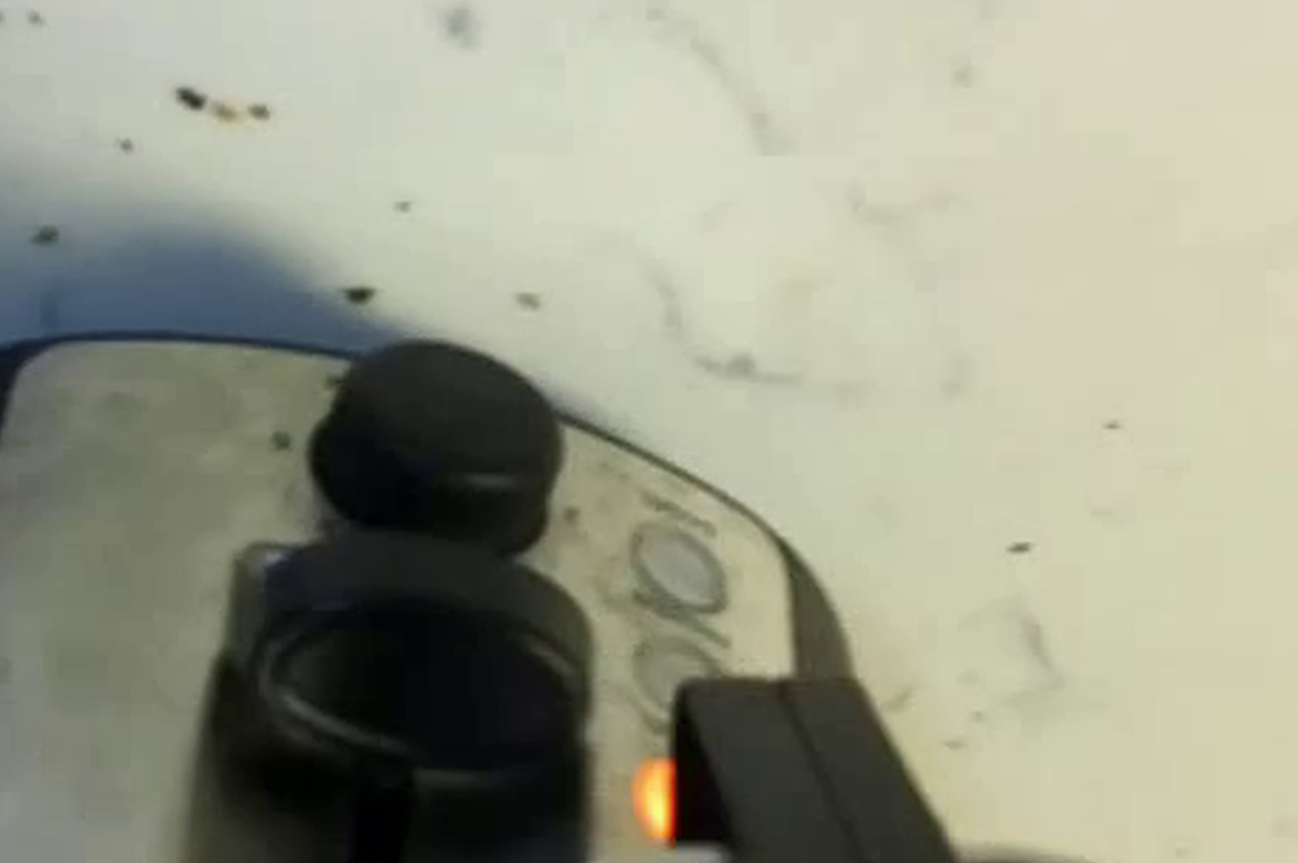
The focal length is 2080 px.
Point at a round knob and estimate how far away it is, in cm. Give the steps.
Position in the image: (438, 438)
Opposite edges: (322, 418), (560, 464)
Apparent size = sqrt((560 - 322)^2 + (464 - 418)^2) = 242 px
True size ≈ 2.7 cm
Distance from the camera = focal length * true size / apparent size = 2080 * 2.7 / 242 = 23.2 cm
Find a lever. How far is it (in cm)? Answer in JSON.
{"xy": [421, 677], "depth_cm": 21.2}
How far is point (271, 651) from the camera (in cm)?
20.9
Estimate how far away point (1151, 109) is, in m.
0.251
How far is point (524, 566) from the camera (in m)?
0.237
